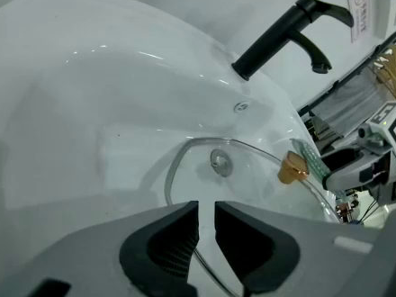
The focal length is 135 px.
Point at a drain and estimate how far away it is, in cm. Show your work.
Location: (221, 163)
Edges: (213, 150), (229, 174)
Span in the image = √((229 - 213)² + (174 - 150)²) = 29 px
Physical span ≈ 6.1 cm
Depth = focal length · physical span / span in the image = 135 · 6.1 / 29 = 28.4 cm
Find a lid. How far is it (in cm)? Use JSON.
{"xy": [255, 178], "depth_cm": 30.7}
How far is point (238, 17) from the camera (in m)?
0.23
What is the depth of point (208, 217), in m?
0.20
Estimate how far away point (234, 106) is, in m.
0.23
